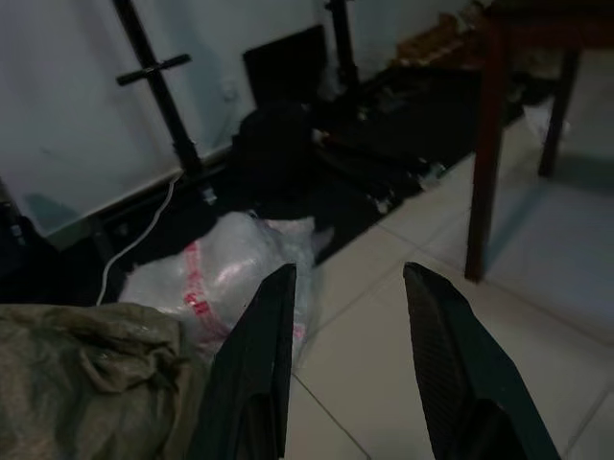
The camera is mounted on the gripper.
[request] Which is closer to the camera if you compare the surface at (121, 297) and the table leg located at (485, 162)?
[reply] The table leg located at (485, 162)
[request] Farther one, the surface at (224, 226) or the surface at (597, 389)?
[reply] The surface at (224, 226)
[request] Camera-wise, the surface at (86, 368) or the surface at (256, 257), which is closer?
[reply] The surface at (86, 368)
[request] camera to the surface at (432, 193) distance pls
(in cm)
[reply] 129.1 cm
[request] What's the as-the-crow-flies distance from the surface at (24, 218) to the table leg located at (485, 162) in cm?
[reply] 124.5 cm
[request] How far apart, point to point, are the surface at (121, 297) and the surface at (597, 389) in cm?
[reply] 99.8 cm
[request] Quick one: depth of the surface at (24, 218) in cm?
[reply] 113.9 cm
